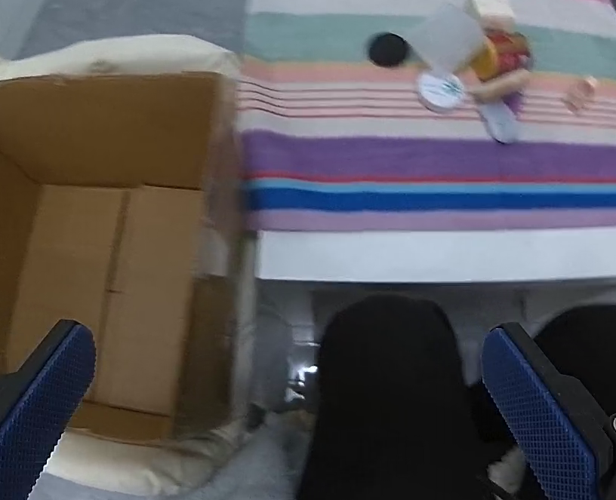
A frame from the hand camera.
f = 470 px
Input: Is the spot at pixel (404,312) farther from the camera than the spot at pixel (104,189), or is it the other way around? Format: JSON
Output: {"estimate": "spot at pixel (104,189)"}
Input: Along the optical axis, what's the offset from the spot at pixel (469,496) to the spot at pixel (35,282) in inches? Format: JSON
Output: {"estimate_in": 8.3}
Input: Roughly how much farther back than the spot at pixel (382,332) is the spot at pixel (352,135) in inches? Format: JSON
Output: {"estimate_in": 4.6}
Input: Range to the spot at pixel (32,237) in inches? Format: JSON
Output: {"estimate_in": 20.6}
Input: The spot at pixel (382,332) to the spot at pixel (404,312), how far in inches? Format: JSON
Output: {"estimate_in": 1.2}
